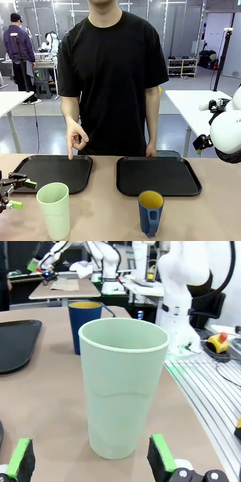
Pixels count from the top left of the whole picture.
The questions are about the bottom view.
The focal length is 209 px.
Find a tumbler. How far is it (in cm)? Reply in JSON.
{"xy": [121, 388], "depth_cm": 18.2}
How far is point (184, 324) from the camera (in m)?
0.726
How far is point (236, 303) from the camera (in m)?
2.295
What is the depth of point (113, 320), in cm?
22.1
